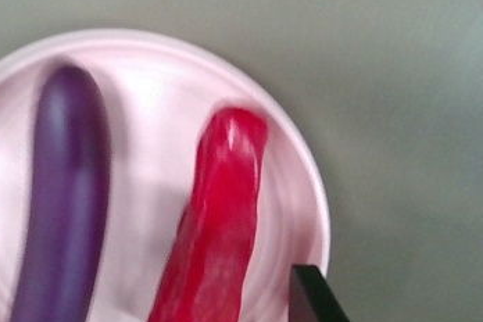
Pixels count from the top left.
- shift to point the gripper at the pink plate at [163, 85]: right 0.9 cm and up 5.6 cm
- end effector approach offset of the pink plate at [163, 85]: 10.4 cm
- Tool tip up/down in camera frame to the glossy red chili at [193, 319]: down
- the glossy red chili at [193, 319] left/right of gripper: right
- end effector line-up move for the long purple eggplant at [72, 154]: left 3.0 cm and up 2.8 cm
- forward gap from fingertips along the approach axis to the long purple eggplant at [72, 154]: 7.1 cm
